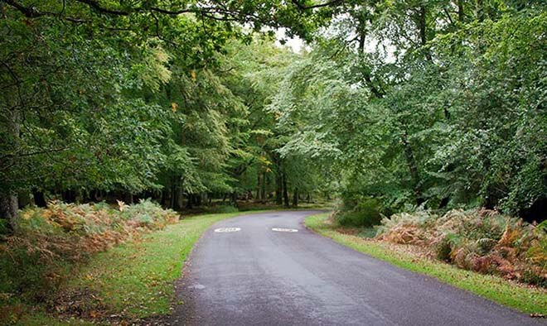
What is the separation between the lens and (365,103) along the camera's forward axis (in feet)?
54.7

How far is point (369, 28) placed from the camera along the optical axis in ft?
58.0

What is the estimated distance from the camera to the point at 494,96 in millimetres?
11359

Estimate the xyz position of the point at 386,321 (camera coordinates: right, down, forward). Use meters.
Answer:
(1.60, 2.25, 5.78)

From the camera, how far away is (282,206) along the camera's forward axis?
39.1 metres

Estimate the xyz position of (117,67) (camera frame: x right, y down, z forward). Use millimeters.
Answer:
(-2872, -1760, 7504)

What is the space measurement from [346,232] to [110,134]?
12511 mm

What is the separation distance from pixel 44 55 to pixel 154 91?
1580 centimetres

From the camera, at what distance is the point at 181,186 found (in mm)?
26141

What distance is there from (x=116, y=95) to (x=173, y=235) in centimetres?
852

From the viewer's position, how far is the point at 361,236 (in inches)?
650

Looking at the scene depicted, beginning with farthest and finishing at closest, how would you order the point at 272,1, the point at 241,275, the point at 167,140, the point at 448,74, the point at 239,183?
the point at 239,183 → the point at 167,140 → the point at 448,74 → the point at 241,275 → the point at 272,1

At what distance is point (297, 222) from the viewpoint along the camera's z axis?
71.4ft

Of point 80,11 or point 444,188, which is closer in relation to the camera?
point 80,11

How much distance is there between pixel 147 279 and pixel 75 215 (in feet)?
19.3

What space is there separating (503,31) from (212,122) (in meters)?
19.8

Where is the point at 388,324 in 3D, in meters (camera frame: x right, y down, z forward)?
(1.59, 2.24, 5.64)

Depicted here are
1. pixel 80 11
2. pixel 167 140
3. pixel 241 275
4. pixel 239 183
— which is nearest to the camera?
pixel 80 11

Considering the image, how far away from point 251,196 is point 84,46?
4919 cm

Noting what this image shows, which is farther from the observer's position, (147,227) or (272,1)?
(147,227)

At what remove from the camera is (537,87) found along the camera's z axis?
8.97 m

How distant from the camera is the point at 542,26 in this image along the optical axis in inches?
297

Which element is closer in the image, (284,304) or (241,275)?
(284,304)
